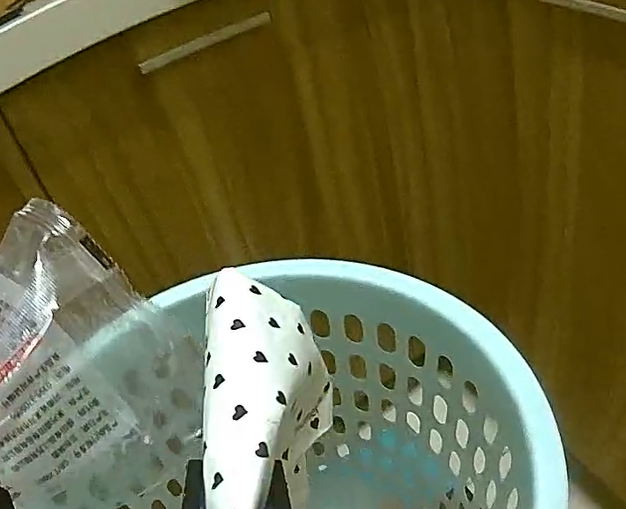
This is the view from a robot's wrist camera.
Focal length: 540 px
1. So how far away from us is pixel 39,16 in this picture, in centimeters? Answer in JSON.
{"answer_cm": 38.3}
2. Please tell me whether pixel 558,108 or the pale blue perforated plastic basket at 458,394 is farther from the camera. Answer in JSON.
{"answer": "pixel 558,108"}
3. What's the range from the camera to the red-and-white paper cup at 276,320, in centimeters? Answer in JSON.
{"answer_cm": null}
